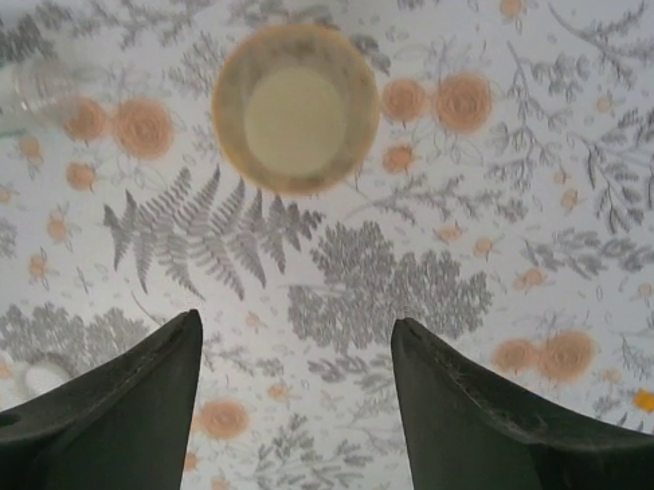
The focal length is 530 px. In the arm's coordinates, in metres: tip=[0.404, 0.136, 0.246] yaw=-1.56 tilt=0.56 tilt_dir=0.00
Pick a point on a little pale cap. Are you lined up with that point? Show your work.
Little pale cap: at (294, 94)
Spot straight below the gripper: (297, 182)
Error right in the picture ≈ -0.001 m
Error up in the picture ≈ 0.061 m
Picture right, in the arm's axes = (cos(yaw), sin(yaw)) = (cos(-1.56), sin(-1.56)) = (0.011, -1.000)
Picture up, in the arm's axes = (-sin(yaw), cos(yaw)) = (1.000, 0.011)
Move = error right × picture right + error up × picture up = -0.001 × (0.011, -1.000) + 0.061 × (1.000, 0.011) = (0.061, 0.002) m
Target = tip + move = (0.404, 0.136) + (0.061, 0.002) = (0.465, 0.138) m
Length of the move = √(0.061² + 0.002²) = 0.061 m
Lined up (within 0.02 m)? 0.061 ≥ 0.02, so no
